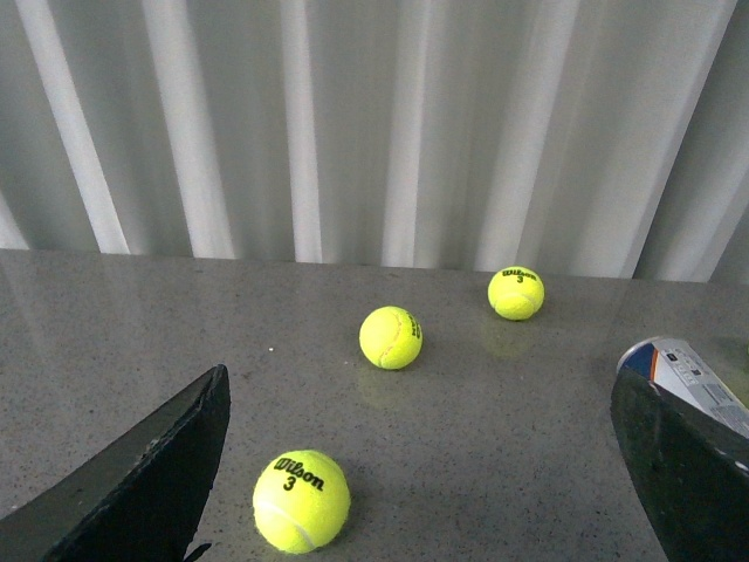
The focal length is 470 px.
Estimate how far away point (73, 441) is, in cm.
40.0
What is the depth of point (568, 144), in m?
0.621
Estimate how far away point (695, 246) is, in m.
0.676
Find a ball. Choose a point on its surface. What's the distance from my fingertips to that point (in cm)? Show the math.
Where the fingertips would meet: pixel (415, 386), depth ≈ 10.2 cm
Ball: pixel (302, 500), depth ≈ 30.6 cm
Forward = object depth − fingertip depth = 30.6 − 10.2 = 20.4 cm
Right of the fingertips ≈ -5.6 cm
Down from the fingertips ≈ 11.8 cm
Total distance = √(forward² + right² + down²) = √(20.4² + (-5.6)² + 11.8²) = 24.2 cm
